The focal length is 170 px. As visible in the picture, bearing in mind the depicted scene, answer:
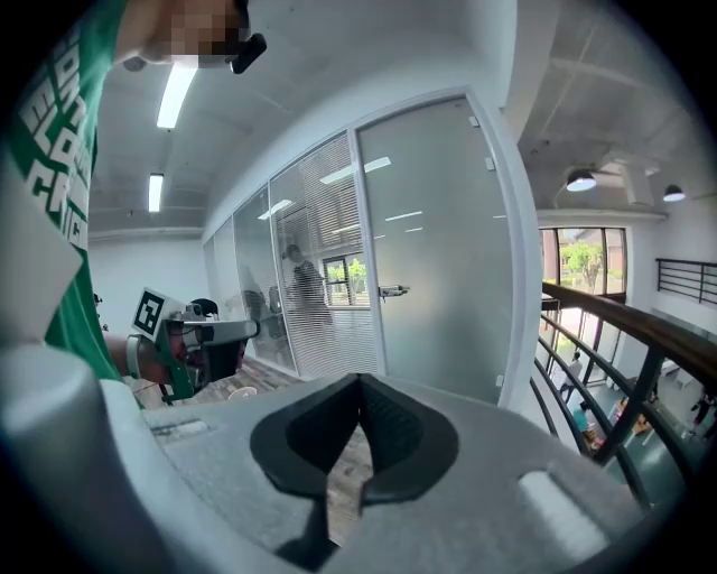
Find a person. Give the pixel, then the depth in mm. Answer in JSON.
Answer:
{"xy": [299, 279], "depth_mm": 1506}

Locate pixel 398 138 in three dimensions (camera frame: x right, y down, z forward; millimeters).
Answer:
(250, -1000, 910)

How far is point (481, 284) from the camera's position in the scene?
840 millimetres

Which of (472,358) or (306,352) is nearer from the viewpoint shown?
(472,358)

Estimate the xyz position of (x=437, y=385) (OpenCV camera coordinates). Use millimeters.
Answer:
(539, 689, 1040)

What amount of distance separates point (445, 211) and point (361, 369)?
130.0 centimetres

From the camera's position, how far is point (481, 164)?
71.6 cm

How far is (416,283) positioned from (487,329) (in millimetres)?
517

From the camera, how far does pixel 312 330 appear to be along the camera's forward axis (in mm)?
1531

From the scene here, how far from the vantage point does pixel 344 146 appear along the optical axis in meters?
1.08

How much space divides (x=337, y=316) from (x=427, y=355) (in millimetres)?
735

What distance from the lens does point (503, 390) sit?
80.0cm

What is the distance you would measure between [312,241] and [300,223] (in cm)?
22.0

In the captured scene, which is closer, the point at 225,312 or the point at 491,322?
the point at 491,322

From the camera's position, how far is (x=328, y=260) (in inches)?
51.57

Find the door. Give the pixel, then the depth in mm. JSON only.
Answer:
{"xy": [448, 246], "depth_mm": 900}

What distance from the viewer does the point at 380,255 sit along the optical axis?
1.11 meters

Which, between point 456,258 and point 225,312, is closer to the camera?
point 456,258

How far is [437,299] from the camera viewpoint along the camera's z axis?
0.98 metres
